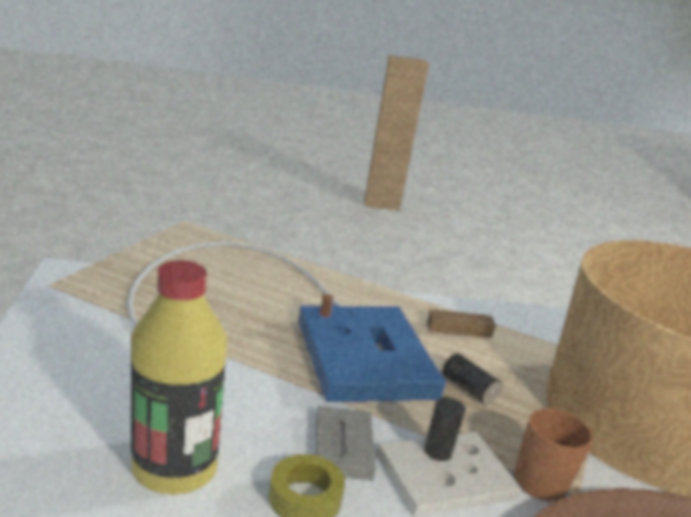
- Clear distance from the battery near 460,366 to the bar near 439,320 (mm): 70
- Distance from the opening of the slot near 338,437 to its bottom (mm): 5
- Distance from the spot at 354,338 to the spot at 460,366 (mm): 100
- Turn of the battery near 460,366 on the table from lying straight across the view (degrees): 51
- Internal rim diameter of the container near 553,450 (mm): 44
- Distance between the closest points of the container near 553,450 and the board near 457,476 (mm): 7
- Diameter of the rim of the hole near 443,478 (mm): 18
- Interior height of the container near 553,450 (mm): 51
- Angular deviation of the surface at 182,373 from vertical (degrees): 0
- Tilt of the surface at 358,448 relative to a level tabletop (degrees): 0
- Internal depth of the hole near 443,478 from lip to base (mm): 8
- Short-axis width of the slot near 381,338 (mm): 17
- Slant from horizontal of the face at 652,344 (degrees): 87
